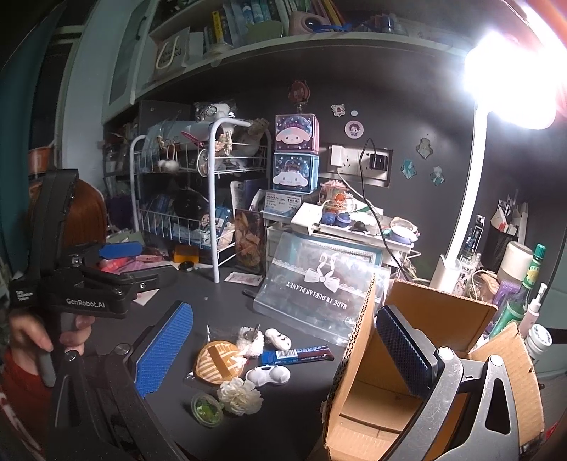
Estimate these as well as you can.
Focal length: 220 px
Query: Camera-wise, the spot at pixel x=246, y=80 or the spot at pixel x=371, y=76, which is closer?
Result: the spot at pixel x=371, y=76
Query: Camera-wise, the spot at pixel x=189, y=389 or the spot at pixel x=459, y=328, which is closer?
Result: the spot at pixel x=459, y=328
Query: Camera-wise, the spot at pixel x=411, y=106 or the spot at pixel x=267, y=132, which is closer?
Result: the spot at pixel x=411, y=106
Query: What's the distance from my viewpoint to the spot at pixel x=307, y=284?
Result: 405mm
